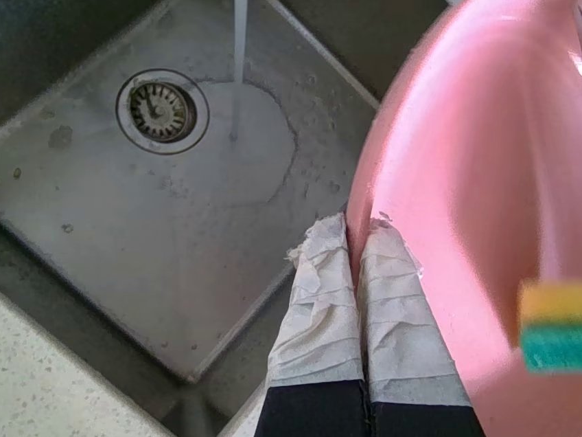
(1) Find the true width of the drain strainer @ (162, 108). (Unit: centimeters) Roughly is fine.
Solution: 12 centimeters
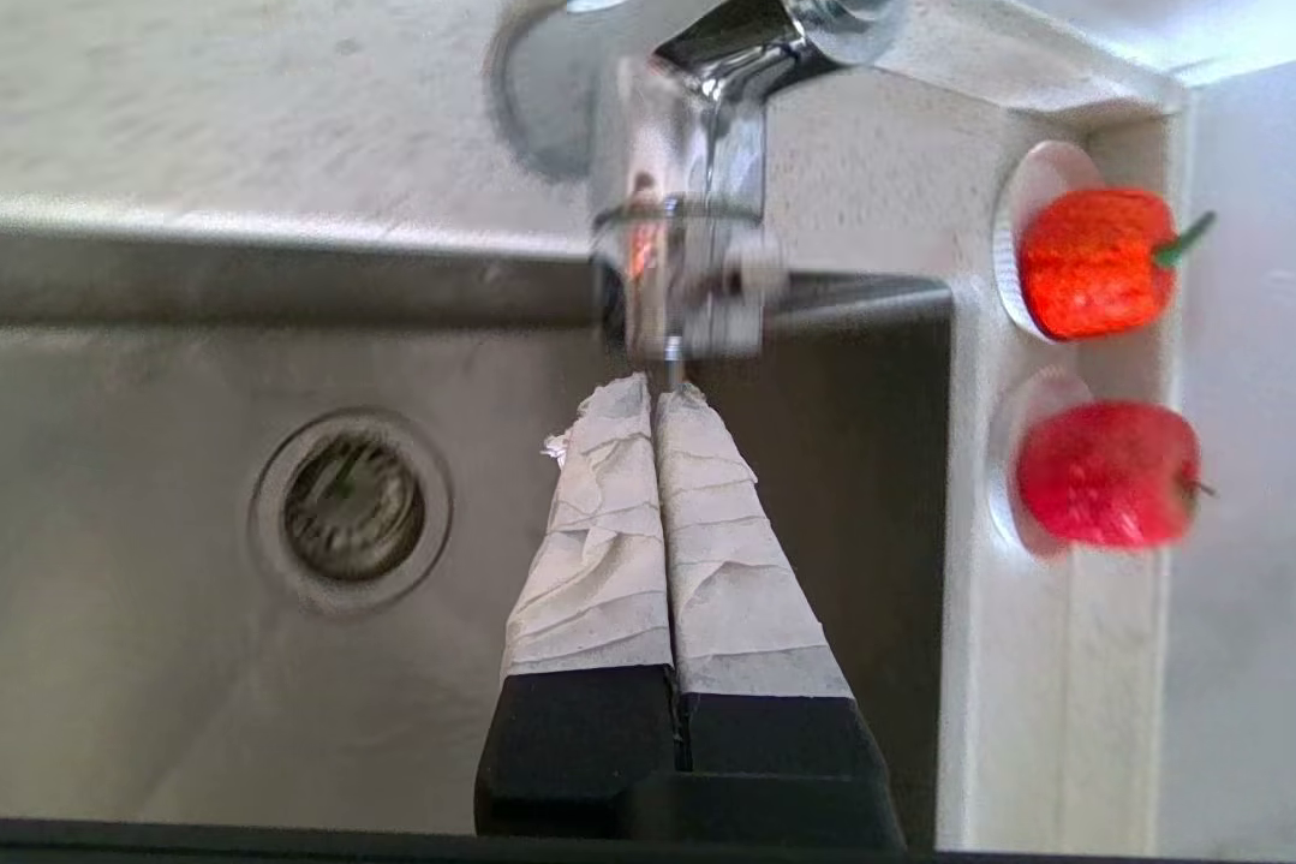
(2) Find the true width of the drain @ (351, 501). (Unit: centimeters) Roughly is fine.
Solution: 11 centimeters
